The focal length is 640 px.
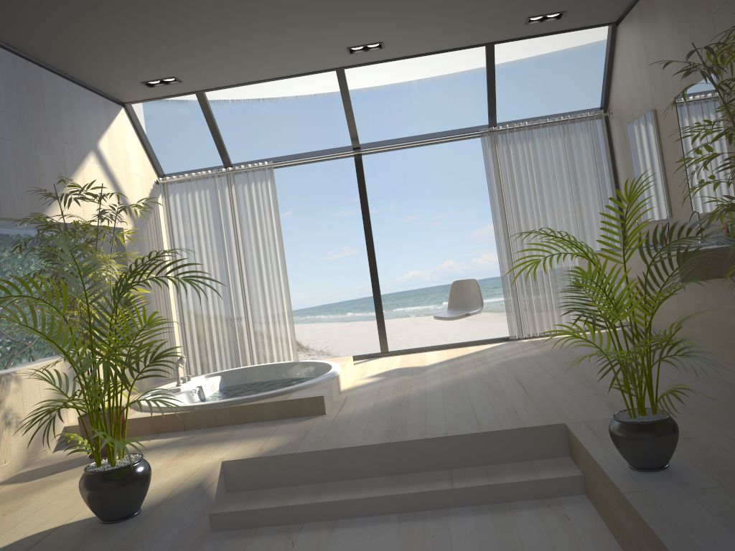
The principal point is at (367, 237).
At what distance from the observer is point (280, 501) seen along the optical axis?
3.19m

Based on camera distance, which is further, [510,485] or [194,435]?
[194,435]

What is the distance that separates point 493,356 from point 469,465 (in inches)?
89.1

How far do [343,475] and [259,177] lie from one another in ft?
12.2

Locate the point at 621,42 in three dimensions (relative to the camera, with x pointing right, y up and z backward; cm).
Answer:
(222, 170, -555)

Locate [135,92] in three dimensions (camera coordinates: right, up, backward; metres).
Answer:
(-2.08, 1.30, -5.70)

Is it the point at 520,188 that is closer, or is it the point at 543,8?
the point at 543,8

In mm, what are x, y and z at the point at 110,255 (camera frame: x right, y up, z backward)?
(-1661, -119, -4114)

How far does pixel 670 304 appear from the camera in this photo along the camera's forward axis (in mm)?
4899

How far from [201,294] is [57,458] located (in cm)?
256

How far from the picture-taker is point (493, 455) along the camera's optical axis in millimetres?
3304

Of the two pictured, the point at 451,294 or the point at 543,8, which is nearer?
the point at 543,8

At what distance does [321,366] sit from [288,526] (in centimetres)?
240

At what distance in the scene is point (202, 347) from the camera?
21.1 feet

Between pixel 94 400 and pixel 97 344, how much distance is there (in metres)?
0.24

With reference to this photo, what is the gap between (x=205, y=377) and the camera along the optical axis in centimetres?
568

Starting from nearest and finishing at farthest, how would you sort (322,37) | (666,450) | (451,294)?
(666,450)
(322,37)
(451,294)

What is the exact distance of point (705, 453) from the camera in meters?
2.59

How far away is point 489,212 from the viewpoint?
16332mm

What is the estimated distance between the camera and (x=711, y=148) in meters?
2.54

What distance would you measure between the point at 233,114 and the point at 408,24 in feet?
39.2

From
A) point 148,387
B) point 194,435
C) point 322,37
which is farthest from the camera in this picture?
point 148,387

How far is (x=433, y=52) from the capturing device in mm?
5720
